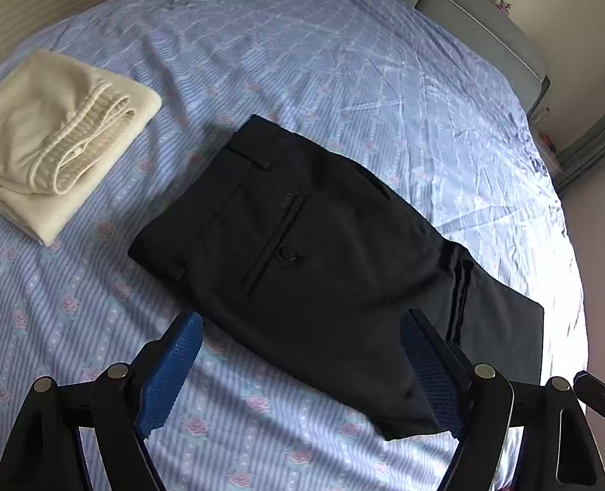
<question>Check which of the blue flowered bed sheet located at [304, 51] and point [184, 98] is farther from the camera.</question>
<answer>The blue flowered bed sheet located at [304, 51]</answer>
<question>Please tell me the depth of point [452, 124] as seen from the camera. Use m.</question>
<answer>0.614 m</answer>
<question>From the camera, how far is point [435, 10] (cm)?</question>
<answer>102.0 cm</answer>
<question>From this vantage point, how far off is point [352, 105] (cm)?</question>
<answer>47.0 cm</answer>
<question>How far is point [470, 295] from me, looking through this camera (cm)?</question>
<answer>37.6 cm</answer>
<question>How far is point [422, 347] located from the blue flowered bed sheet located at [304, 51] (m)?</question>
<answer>0.599 m</answer>
